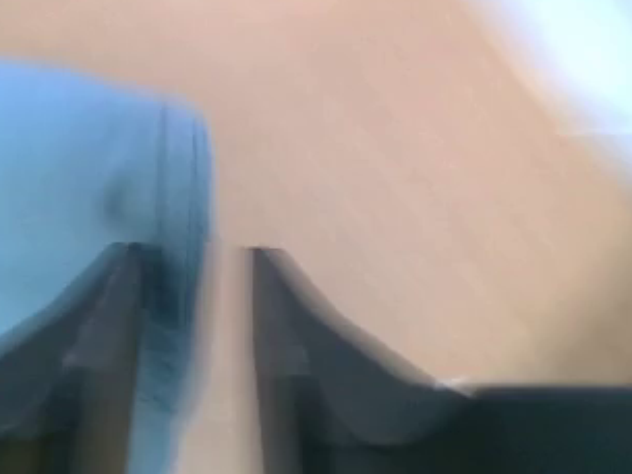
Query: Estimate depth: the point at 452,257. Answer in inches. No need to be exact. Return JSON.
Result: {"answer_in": 18}
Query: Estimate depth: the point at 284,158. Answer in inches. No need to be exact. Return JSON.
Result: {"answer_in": 16}
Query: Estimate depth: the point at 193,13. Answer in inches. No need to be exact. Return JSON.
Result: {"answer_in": 16}
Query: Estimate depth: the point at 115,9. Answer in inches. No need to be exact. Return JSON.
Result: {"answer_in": 15}
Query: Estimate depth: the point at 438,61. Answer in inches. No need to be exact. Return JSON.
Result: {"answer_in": 18}
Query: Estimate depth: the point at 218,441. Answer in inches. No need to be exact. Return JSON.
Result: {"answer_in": 15}
